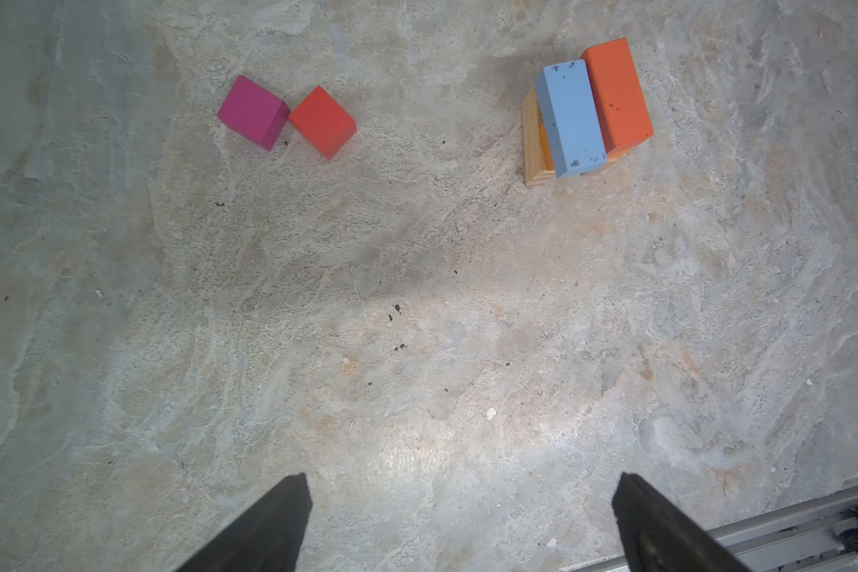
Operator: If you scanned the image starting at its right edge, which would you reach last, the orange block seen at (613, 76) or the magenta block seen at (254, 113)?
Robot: the magenta block
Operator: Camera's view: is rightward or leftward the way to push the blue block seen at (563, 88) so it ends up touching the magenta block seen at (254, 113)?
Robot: leftward
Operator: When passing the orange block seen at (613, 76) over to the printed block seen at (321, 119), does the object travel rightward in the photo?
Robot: no
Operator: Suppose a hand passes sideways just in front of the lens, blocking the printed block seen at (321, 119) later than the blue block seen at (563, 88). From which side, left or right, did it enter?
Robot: right
